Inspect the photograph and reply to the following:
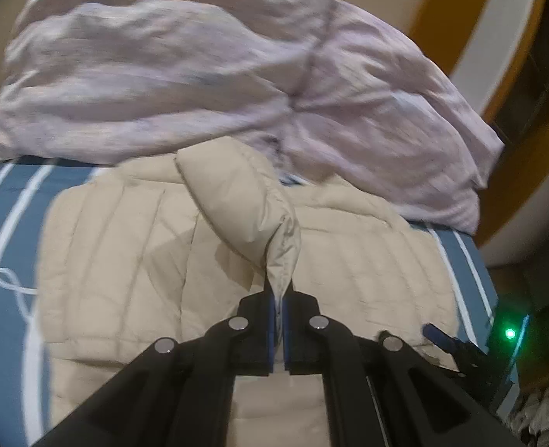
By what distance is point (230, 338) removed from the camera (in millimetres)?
69

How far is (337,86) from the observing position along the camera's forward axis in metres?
0.312

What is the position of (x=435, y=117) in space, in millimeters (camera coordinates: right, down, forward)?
(280, -184, 317)

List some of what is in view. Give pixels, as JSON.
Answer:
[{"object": "sleeve", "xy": [240, 201]}, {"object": "green light", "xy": [510, 333]}]

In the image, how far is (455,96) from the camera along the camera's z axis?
316 millimetres

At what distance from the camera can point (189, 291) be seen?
21.7 cm

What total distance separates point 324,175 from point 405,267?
0.655ft

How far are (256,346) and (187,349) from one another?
22 millimetres

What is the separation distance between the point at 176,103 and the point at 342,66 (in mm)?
252

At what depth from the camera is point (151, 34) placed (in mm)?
214

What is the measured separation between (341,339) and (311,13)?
1.338 feet

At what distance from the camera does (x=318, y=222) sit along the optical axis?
328 millimetres

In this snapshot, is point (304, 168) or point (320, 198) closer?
point (320, 198)

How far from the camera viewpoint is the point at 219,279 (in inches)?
9.14

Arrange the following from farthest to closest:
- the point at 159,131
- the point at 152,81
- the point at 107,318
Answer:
the point at 159,131 > the point at 152,81 > the point at 107,318

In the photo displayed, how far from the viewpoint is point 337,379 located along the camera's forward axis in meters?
0.051

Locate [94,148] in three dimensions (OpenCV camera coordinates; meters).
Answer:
(-0.279, -0.113, 0.279)

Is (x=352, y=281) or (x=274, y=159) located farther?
(x=274, y=159)
